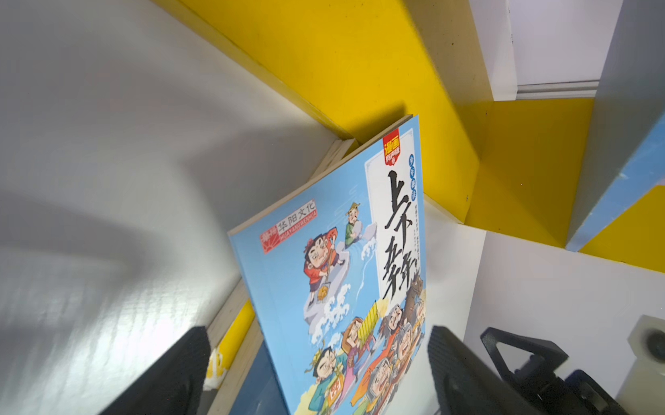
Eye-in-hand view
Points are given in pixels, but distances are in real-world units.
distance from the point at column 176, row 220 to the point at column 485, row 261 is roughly 738 millimeters
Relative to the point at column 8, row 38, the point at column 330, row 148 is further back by 110 millimeters.
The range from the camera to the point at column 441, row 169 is 318 millimeters.
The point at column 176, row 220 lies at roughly 106 millimeters from the camera.
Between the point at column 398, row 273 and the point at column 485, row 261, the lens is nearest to the point at column 398, row 273.
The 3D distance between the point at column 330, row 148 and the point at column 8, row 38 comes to 138 millimeters.
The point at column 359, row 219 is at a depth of 168 millimeters.
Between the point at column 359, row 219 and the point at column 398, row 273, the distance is 83 millimeters.
